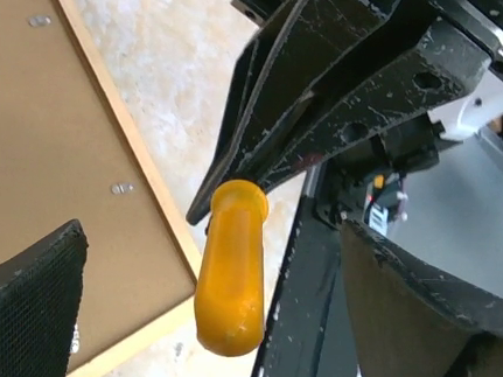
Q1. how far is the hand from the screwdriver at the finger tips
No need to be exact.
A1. Roughly 4 centimetres.

